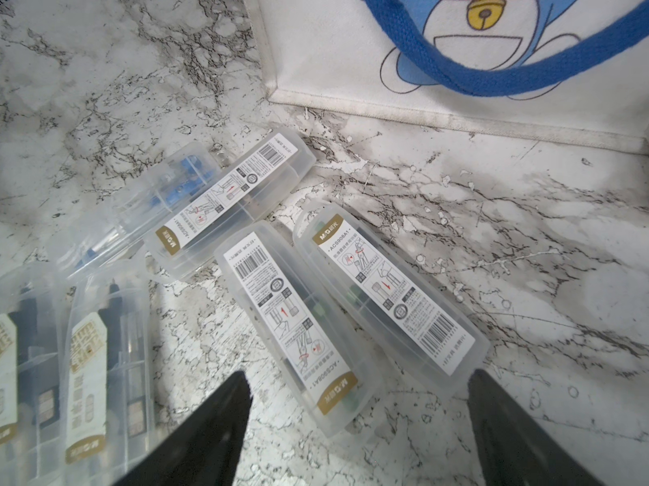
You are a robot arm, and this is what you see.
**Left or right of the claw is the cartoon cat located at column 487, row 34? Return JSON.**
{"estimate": "right"}

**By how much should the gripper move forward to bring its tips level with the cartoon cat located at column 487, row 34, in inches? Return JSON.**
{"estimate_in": 5.1}

